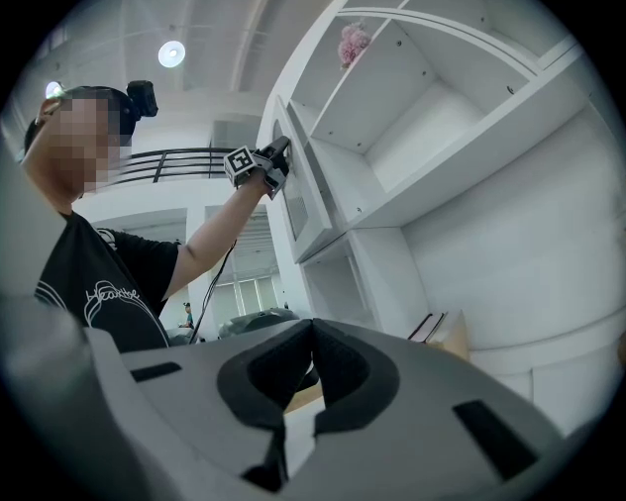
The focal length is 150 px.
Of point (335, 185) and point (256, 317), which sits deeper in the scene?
point (256, 317)
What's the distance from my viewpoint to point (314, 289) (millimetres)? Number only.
512
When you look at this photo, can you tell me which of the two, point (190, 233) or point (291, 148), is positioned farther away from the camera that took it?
point (190, 233)
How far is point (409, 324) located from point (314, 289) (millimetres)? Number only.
311
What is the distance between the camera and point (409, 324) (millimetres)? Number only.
300
